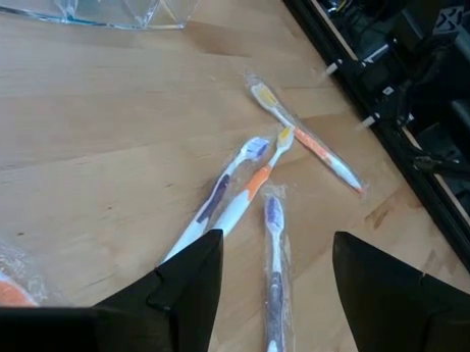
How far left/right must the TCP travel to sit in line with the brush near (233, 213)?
For the brush near (233, 213): 0.8 in to the left.
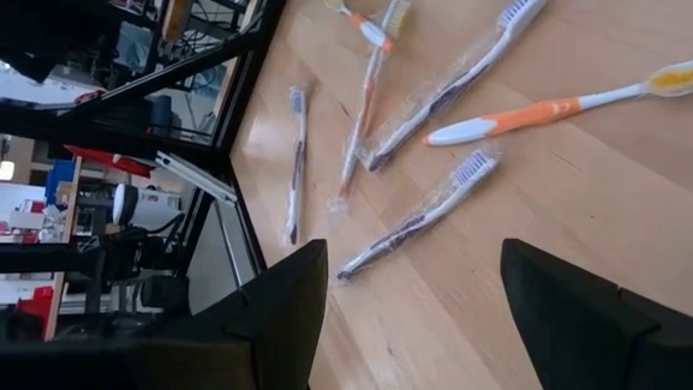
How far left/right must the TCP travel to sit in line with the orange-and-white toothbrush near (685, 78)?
For the orange-and-white toothbrush near (685, 78): 4.6 in to the right.
